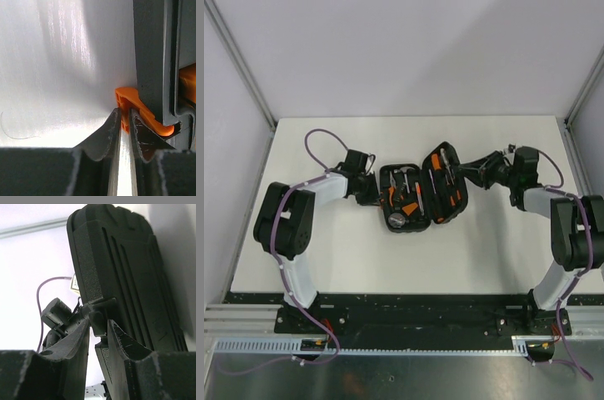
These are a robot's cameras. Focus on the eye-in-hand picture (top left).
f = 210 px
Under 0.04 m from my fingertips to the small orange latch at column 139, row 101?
Yep
